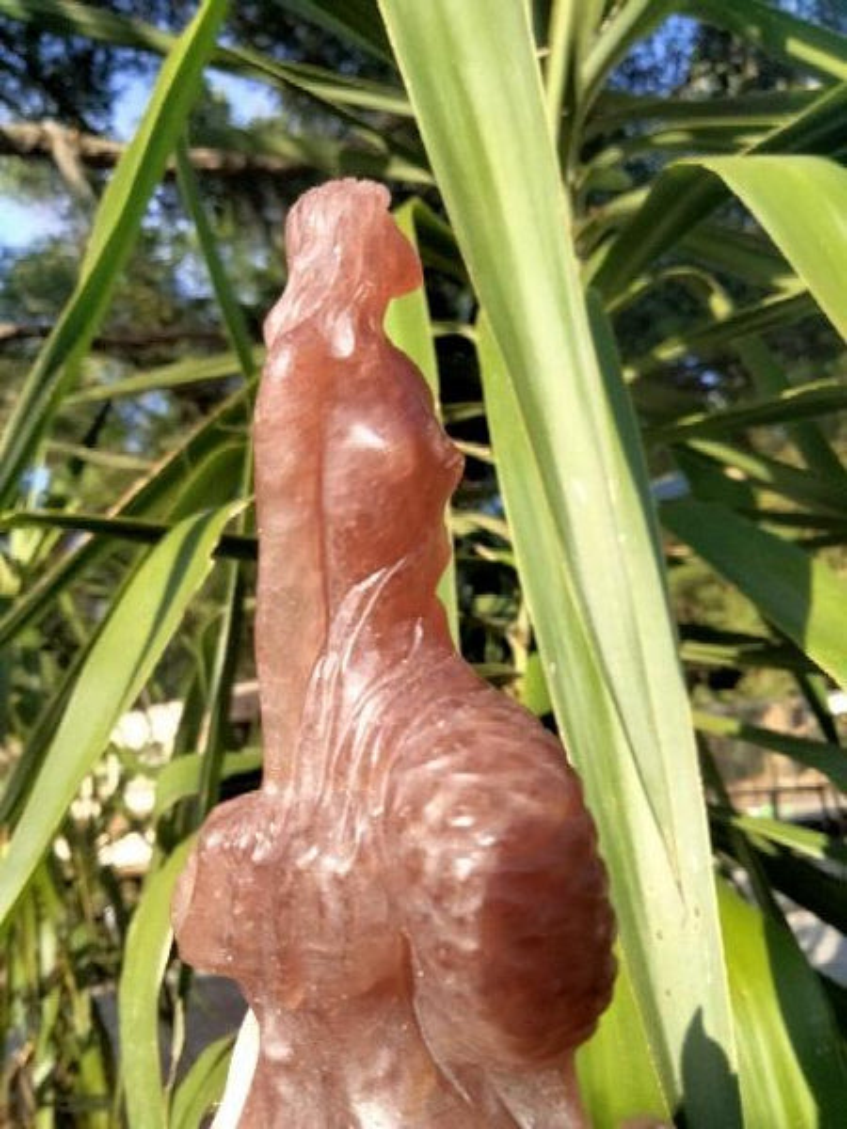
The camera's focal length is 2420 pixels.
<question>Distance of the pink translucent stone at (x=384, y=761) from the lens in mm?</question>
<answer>about 381 mm</answer>
